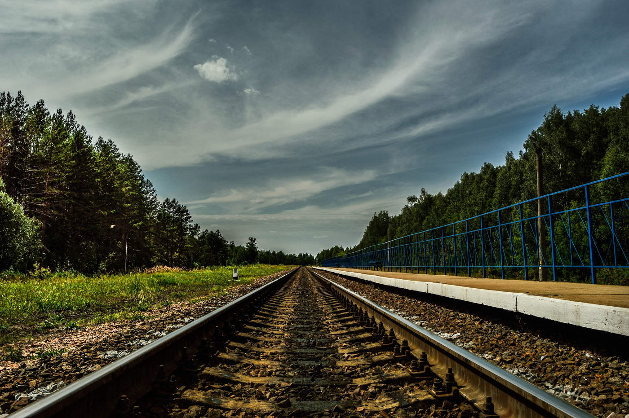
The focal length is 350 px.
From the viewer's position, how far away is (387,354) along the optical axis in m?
3.57

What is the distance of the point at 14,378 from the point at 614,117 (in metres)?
59.6

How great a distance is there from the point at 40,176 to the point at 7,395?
40.9 m

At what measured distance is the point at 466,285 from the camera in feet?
22.8

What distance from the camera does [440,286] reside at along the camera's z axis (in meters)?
7.30

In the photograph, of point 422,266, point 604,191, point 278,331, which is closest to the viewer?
point 278,331

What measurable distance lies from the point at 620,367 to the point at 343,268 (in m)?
47.7

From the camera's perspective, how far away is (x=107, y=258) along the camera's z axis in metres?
50.5

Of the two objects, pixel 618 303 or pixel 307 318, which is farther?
pixel 307 318

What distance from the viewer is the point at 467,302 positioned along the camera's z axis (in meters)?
6.97

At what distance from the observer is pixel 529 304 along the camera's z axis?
4.20 meters

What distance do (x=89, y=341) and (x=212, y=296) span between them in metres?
5.90

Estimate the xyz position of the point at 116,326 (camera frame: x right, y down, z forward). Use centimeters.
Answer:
(-327, 194, 584)

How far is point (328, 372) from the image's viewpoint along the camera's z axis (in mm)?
3115

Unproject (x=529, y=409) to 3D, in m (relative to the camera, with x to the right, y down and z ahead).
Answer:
(1.10, 1.03, 1.82)

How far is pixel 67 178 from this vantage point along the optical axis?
3725 centimetres

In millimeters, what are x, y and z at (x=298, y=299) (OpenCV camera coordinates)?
(-465, 2722, 10617)

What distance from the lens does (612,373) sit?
3074mm

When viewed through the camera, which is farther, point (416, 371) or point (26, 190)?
point (26, 190)

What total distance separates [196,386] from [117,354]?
1689 millimetres

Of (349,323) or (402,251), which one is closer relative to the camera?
(349,323)

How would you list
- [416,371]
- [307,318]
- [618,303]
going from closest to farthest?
[416,371]
[618,303]
[307,318]

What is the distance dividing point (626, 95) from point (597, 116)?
3.61 metres
